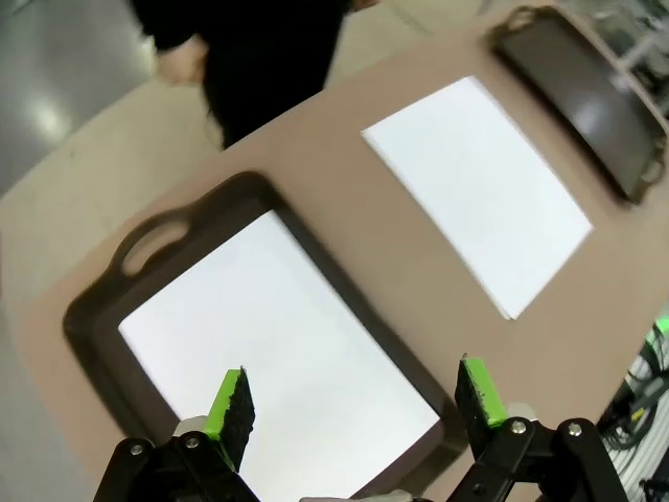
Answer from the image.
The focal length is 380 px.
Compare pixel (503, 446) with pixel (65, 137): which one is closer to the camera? pixel (503, 446)
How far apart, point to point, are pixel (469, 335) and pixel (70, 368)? 46.6 centimetres
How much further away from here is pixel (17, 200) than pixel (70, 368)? 90.2 centimetres
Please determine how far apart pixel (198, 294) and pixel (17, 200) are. 156.4 centimetres
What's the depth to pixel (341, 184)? 43.6 centimetres
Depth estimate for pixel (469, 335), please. 40.8 centimetres
